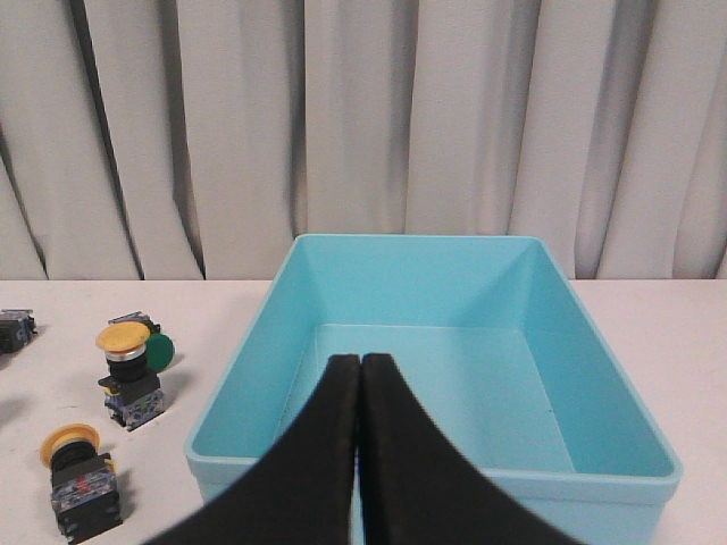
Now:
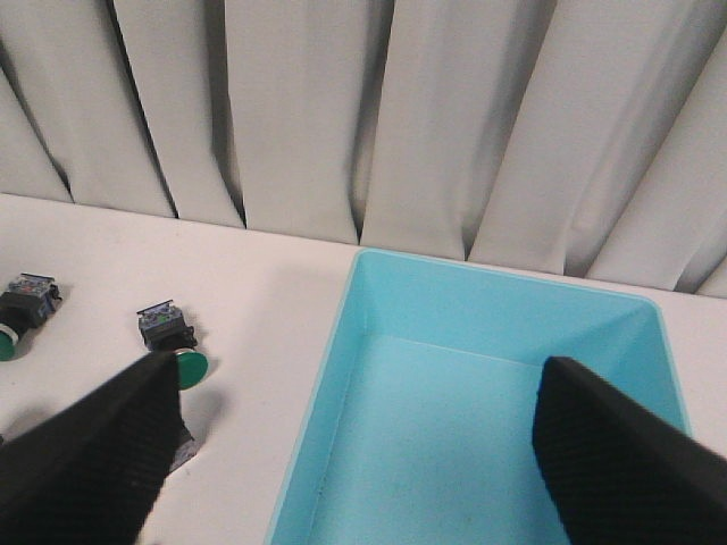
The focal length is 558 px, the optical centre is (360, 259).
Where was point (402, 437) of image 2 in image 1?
hidden
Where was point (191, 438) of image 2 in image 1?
[158, 389]
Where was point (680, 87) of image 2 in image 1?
[518, 96]
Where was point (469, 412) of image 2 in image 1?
[412, 360]
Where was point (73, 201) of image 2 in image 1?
[48, 278]
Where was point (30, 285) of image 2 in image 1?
[9, 314]
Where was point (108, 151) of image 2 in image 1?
[85, 216]
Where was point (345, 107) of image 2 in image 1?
[279, 143]
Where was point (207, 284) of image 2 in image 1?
[171, 314]
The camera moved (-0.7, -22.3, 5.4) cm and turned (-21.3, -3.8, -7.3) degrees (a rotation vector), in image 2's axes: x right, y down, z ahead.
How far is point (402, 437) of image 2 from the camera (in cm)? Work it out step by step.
In image 1: hidden, so can't triangulate
Depth ≈ 45.2 cm
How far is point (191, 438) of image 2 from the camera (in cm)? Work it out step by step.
In image 1: (158, 389)
Lens distortion: small
With the camera's turn undone = (158, 389) rotated by (21.3, 3.8, 7.3) degrees = (199, 155)
Disparity in y = 155 − 438 = -283 px
Pixels from centre = 155 − 259 = -104 px
Depth = (focal length × move down − pixels from centre × move ahead) ÷ disparity = (558 × (-22.3) − (-104) × 5.4) ÷ (-283) = (-12443.4 − (-561.6)) ÷ (-283) = -11881.8 ÷ (-283) = 42.0 cm
